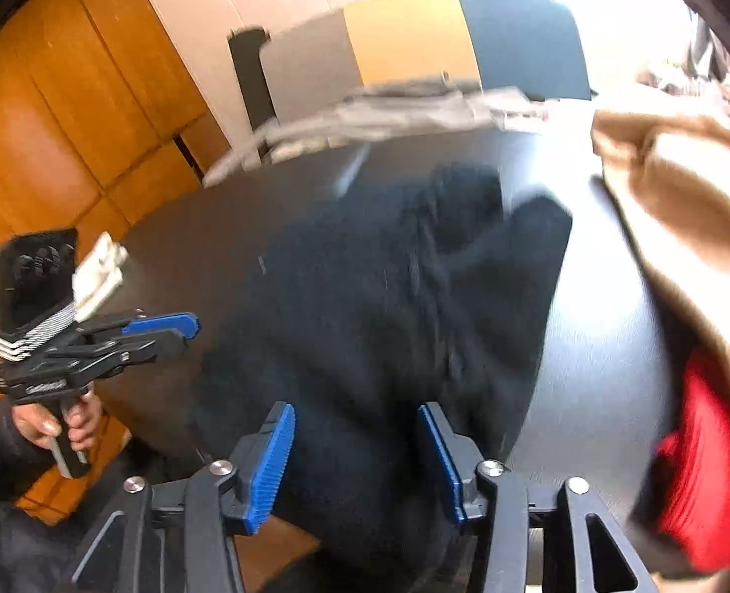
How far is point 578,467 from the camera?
11.9 centimetres

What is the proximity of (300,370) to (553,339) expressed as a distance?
167 millimetres

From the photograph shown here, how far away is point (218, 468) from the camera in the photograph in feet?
0.20

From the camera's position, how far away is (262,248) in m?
0.36

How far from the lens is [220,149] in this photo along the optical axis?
136.8 cm

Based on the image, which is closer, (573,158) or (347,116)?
(573,158)

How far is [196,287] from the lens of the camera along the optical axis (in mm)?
361

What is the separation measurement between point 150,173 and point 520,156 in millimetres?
1354

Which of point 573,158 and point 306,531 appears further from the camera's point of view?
point 573,158

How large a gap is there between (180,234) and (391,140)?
0.44 metres

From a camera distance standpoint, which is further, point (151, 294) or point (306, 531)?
point (151, 294)

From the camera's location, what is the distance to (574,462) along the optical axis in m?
0.12

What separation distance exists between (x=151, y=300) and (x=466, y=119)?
2.511 feet

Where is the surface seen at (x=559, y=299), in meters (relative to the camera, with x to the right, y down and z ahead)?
(0.145, -0.001, 0.194)

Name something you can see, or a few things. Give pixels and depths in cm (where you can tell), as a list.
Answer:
- dark table (599,376): 14.8 cm
- tan garment (693,211)
- black garment (394,327)

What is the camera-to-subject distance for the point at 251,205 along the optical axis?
18.56 inches

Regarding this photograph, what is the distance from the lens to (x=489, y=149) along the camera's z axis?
0.37 metres

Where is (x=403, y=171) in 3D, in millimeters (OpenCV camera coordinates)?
(52, -168, 384)
